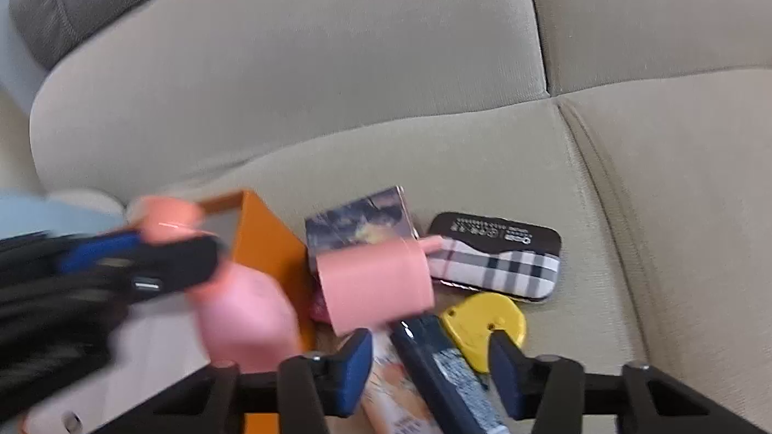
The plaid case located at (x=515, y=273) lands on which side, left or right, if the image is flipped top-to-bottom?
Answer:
right
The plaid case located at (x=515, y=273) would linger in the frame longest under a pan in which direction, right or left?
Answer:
right
